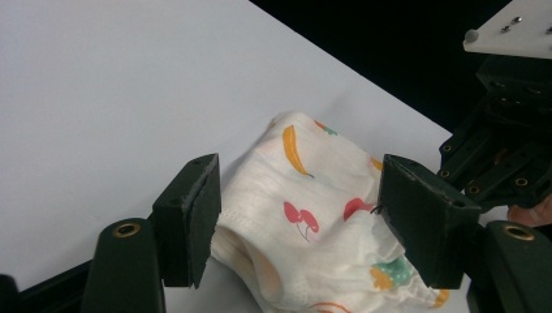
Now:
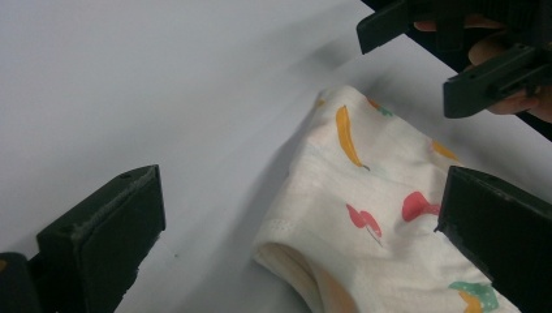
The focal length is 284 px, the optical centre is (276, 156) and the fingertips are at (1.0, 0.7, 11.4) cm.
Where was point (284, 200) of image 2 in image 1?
[228, 195]
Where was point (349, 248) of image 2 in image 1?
[283, 235]
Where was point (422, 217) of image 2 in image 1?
[357, 213]
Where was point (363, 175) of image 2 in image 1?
[308, 181]
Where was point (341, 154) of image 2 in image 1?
[287, 163]
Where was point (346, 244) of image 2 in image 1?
[283, 234]
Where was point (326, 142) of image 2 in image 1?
[272, 153]
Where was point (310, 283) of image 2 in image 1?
[247, 264]
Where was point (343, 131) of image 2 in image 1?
[289, 145]
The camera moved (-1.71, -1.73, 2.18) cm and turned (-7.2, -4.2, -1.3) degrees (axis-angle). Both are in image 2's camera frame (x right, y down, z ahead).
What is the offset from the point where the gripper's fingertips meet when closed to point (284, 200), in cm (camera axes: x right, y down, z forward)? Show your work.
In image 1: (228, 195)
Lens distortion: small
Without the rotation = (228, 195) rotated by (7.2, 4.2, 1.3) degrees = (249, 158)
Disparity in y = 158 - 200 = -42 px
Pixels from centre = 158 - 156 = 2 px
Depth = (focal length · move down - pixels from centre · move ahead) / disparity = (284 · (-1.73) - 2 · 2.18) / (-42) = (-491.32 - 4.36) / (-42) = -495.68 / (-42) = 11.8 cm
Right of the camera = (x - centre x) · depth / focal length = (284 - 276) · 11.8 / 284 = 0.3 cm
Down from the camera = (y - centre y) · depth / focal length = (200 - 156) · 11.8 / 284 = 1.8 cm
From the fingertips = (right, down, depth) - fingertips = (0.3, 1.8, 11.8) - (1.0, 0.7, 11.4) = (-0.7, 1.1, 0.4) cm
Between the fingers? maybe
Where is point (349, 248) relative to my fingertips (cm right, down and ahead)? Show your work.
In image 1: (283, 235)
Lens distortion: small
Without the rotation = (283, 235) rotated by (7.2, 4.2, 1.3) degrees = (302, 198)
Disparity in y = 198 - 248 = -50 px
Pixels from centre = 198 - 156 = 42 px
Depth = (focal length · move down - pixels from centre · move ahead) / disparity = (284 · (-1.73) - 42 · 2.18) / (-50) = (-491.32 - 91.56) / (-50) = -582.88 / (-50) = 11.7 cm
Right of the camera = (x - centre x) · depth / focal length = (349 - 276) · 11.7 / 284 = 3.0 cm
Down from the camera = (y - centre y) · depth / focal length = (248 - 156) · 11.7 / 284 = 3.8 cm
From the fingertips = (right, down, depth) - fingertips = (3.0, 3.8, 11.7) - (1.0, 0.7, 11.4) = (2.0, 3.1, 0.3) cm
Between the fingers? no
